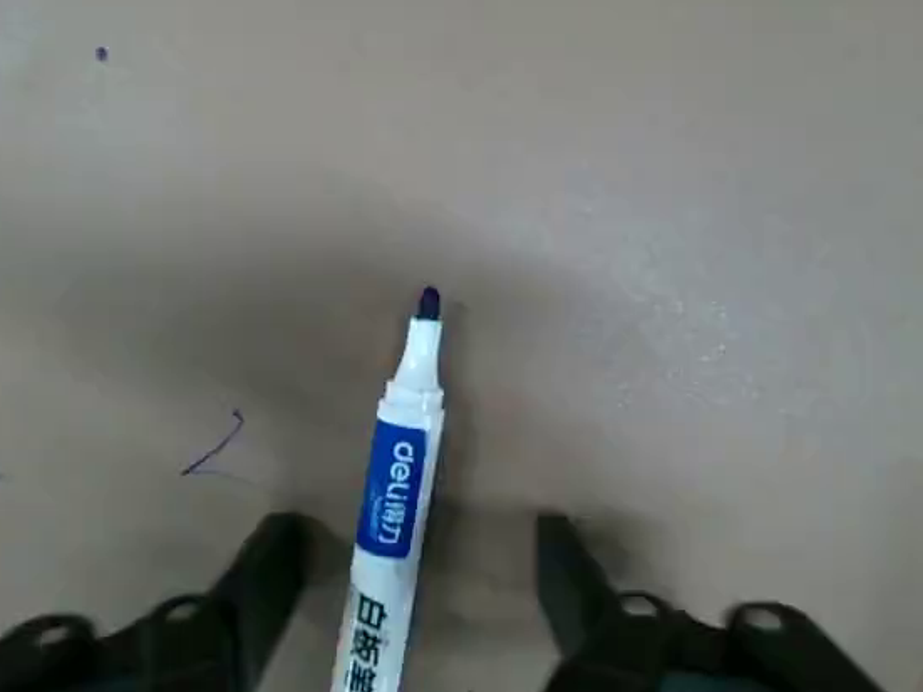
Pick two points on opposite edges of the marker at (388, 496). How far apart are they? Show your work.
Physical size ≈ 1.4 cm
Endpoints: (365, 492), (429, 503)
Size in the image = √((429 - 365)² + (503 - 492)²) = 65 px
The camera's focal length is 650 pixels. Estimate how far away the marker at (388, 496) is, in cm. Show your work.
Distance = focal length × physical size / size in the image = 650 × 1.4 / 65 = 14.0 cm
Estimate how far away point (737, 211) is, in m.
0.15
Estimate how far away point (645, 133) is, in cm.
15.0
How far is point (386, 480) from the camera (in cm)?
13.9
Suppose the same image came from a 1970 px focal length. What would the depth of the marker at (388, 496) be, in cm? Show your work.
Distance = focal length × physical size / size in the image = 1970 × 1.4 / 65 = 42.4 cm
